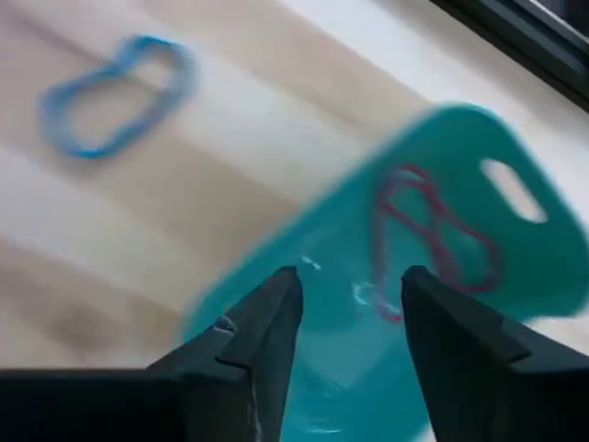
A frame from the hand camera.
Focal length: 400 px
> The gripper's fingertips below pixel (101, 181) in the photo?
yes
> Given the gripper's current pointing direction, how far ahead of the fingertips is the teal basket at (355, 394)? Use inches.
2.2 inches
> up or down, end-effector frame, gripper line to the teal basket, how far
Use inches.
3.7 inches down
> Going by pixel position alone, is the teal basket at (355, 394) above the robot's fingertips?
no
